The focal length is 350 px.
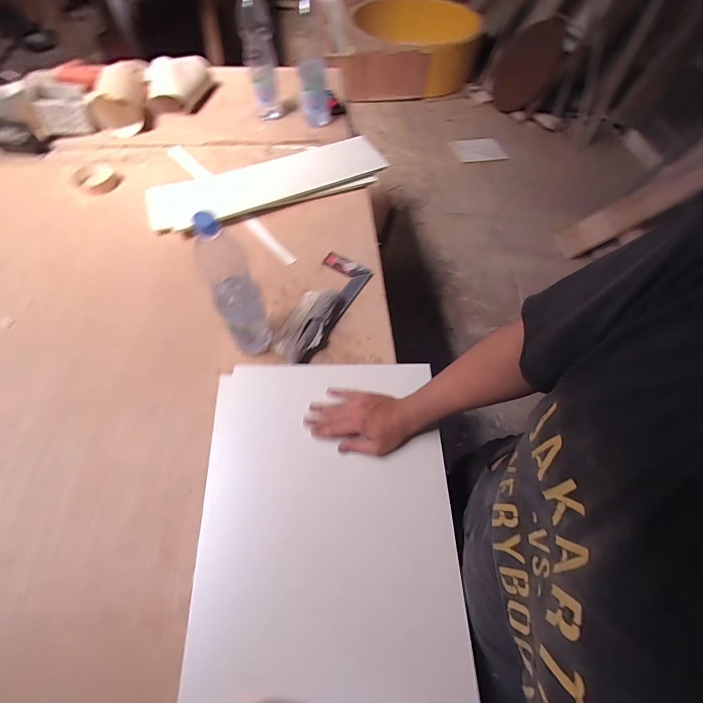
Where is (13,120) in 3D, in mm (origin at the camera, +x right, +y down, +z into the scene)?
(-1005, -686, 1032)

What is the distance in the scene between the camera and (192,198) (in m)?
1.01

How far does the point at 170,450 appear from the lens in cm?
65.0

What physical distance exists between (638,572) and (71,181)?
1365 millimetres

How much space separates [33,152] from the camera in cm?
105.2

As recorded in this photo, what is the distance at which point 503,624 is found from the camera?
0.37m

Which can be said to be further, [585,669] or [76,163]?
[76,163]

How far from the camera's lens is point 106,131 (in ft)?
3.56

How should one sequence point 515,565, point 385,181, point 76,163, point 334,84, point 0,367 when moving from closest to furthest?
1. point 515,565
2. point 0,367
3. point 76,163
4. point 334,84
5. point 385,181

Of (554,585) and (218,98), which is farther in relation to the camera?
(218,98)

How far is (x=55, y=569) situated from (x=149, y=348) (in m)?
0.40

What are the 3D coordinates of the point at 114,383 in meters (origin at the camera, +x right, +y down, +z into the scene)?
(-0.462, 0.062, 0.678)

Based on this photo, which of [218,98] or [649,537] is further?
[218,98]

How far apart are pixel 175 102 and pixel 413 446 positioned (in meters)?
1.31

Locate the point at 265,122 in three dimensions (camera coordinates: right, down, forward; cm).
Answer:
(-29.0, -77.3, 117.1)

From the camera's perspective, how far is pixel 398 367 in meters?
0.66

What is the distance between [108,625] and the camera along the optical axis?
51.8cm

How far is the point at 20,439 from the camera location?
2.038 ft

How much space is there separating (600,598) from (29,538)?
30.53 inches

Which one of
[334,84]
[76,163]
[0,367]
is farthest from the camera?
[334,84]

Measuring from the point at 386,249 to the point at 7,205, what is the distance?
1.58m

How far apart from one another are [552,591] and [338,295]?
63.6cm

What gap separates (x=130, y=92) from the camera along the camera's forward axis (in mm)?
1134
